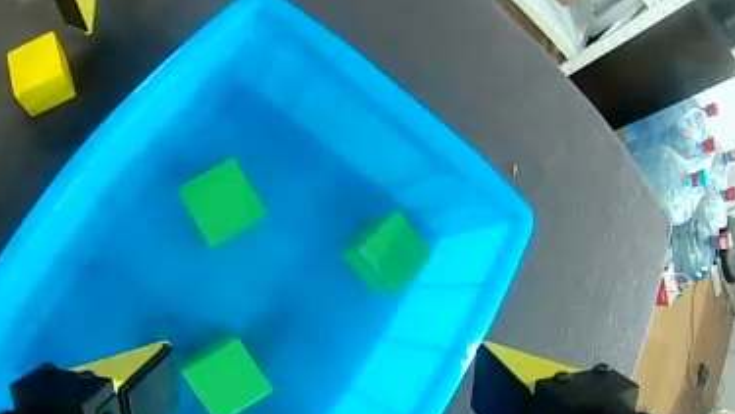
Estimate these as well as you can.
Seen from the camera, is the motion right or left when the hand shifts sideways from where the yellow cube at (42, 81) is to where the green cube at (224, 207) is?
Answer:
right
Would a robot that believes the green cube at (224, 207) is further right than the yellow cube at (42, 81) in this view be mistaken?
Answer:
no
